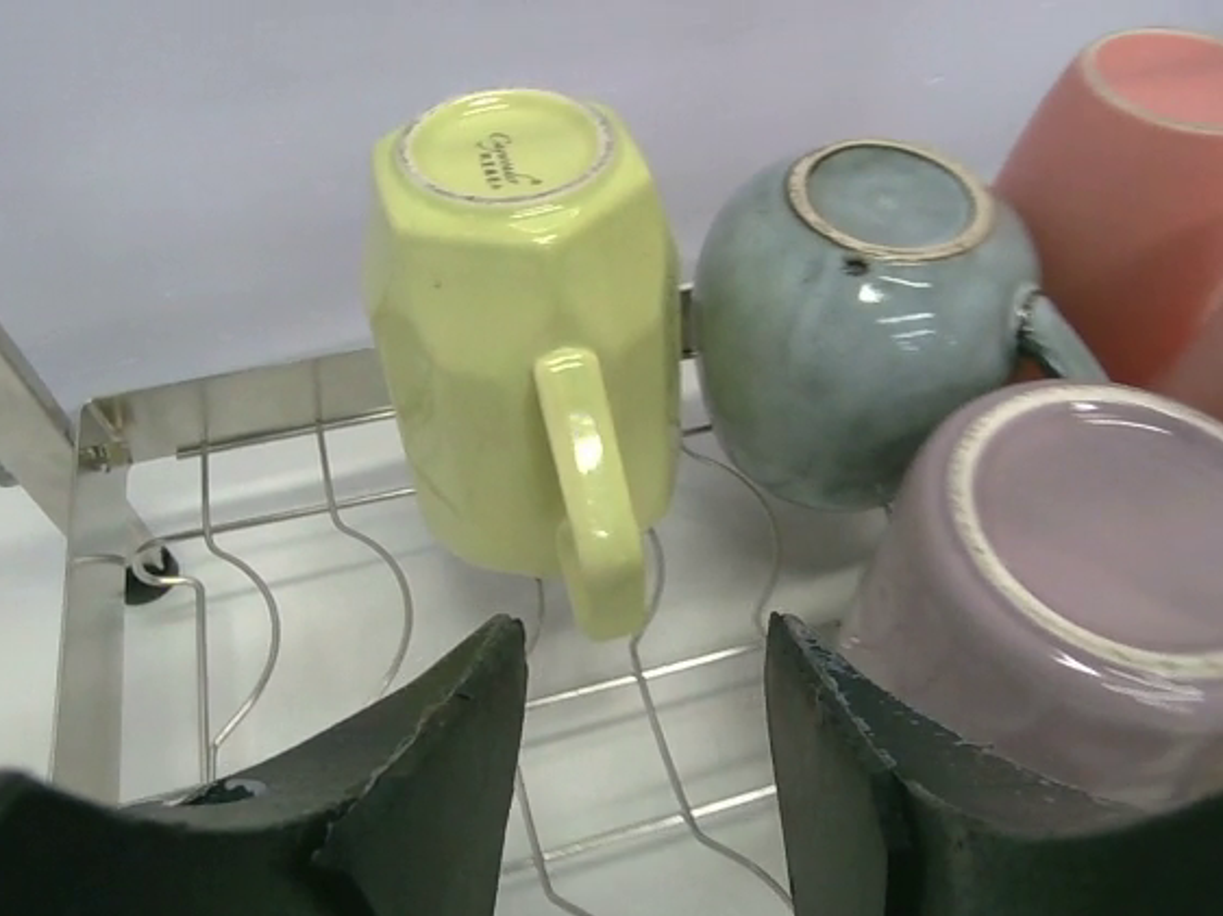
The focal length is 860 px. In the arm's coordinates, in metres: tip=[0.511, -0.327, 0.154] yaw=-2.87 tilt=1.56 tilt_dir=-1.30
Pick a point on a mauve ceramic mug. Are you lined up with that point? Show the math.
Mauve ceramic mug: pixel (1100, 592)
Where the gripper would land if lowered straight down: (631, 869)
Offset right in the picture ≈ 0.080 m
Offset up in the picture ≈ 0.009 m
Picture right, in the arm's axes = (cos(yaw), sin(yaw)) = (cos(-2.87), sin(-2.87)) = (-0.963, -0.268)
Picture up, in the arm's axes = (-sin(yaw), cos(yaw)) = (0.268, -0.963)
Move = offset right · picture right + offset up · picture up = 0.080 · (-0.963, -0.268) + 0.009 · (0.268, -0.963) = (-0.075, -0.030) m
Goal = tip + move = (0.511, -0.327) + (-0.075, -0.030) = (0.436, -0.357) m
Length of the move = √((-0.075)² + (-0.030)²) = 0.081 m
Lined up (within 0.02 m)? 0.081 ≥ 0.02, so no
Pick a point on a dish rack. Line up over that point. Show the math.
Dish rack: pixel (645, 914)
Where the gripper would land if lowered straight down: (631, 869)
Offset right in the picture ≈ 0.004 m
Offset up in the picture ≈ -0.012 m
Picture right, in the arm's axes = (cos(yaw), sin(yaw)) = (cos(-2.87), sin(-2.87)) = (-0.963, -0.268)
Picture up, in the arm's axes = (-sin(yaw), cos(yaw)) = (0.268, -0.963)
Move = offset right · picture right + offset up · picture up = 0.004 · (-0.963, -0.268) + (-0.012) · (0.268, -0.963) = (-0.007, 0.010) m
Goal = tip + move = (0.511, -0.327) + (-0.007, 0.010) = (0.504, -0.317) m
Length of the move = √((-0.007)² + 0.010²) = 0.012 m
Lined up to begin with (within 0.02 m)? 0.012 < 0.02, so yes
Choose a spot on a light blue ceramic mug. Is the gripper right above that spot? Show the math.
Light blue ceramic mug: pixel (869, 299)
Where the gripper would land if lowered straight down: (631, 869)
Offset right in the picture ≈ 0.051 m
Offset up in the picture ≈ 0.094 m
Picture right, in the arm's axes = (cos(yaw), sin(yaw)) = (cos(-2.87), sin(-2.87)) = (-0.963, -0.268)
Picture up, in the arm's axes = (-sin(yaw), cos(yaw)) = (0.268, -0.963)
Move = offset right · picture right + offset up · picture up = 0.051 · (-0.963, -0.268) + 0.094 · (0.268, -0.963) = (-0.024, -0.104) m
Goal = tip + move = (0.511, -0.327) + (-0.024, -0.104) = (0.487, -0.431) m
Length of the move = √((-0.024)² + (-0.104)²) = 0.107 m
Lined up (within 0.02 m)? 0.107 ≥ 0.02, so no
